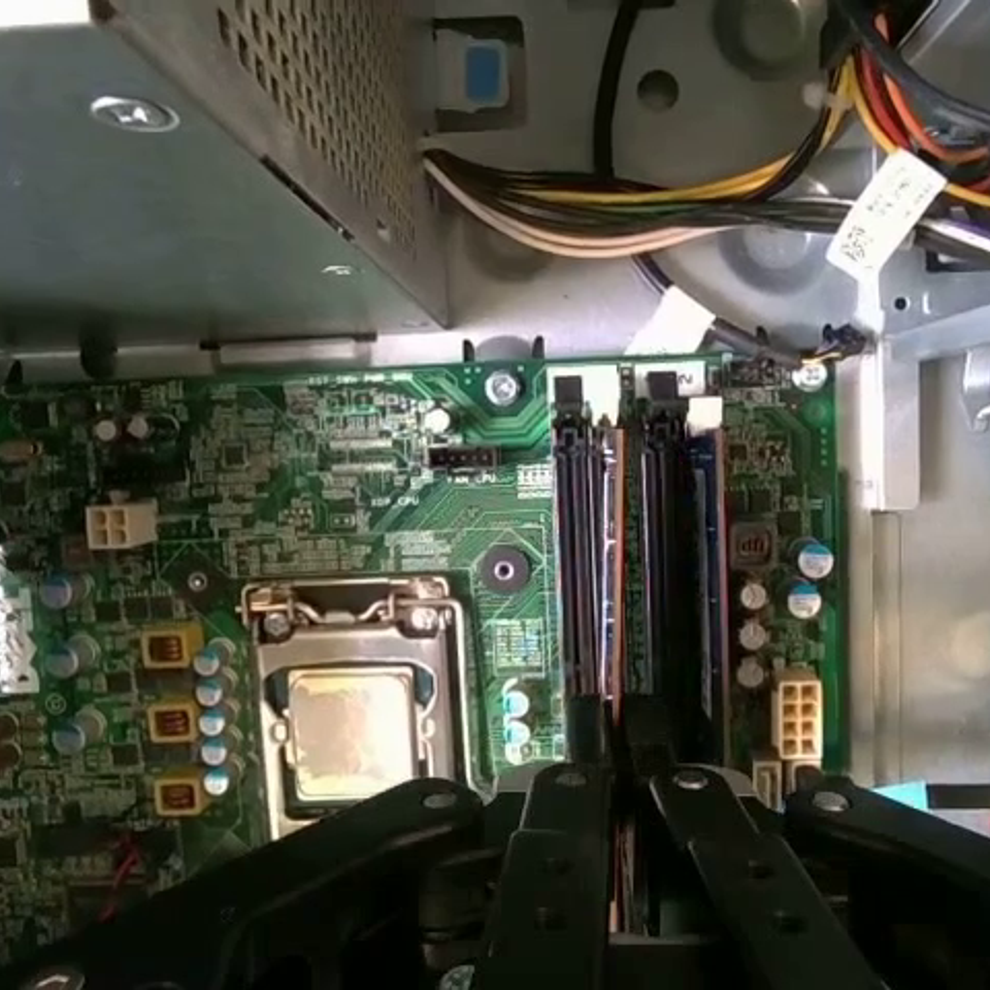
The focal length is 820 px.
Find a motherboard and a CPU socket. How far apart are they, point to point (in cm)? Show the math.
Motherboard: at (205, 609), depth ≈ 19.9 cm
CPU socket: at (359, 654), depth ≈ 19.5 cm
Offset across the image ≈ 4.0 cm
Depth offset = 19.9 - 19.5 = 0.4 cm
Straight-line distance = sqrt(offset across the image^2 + depth offset^2) = sqrt(4.0^2 + 0.4^2) = 4.0 cm
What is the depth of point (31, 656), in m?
0.201
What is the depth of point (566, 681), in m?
0.193
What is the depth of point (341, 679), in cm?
19.5
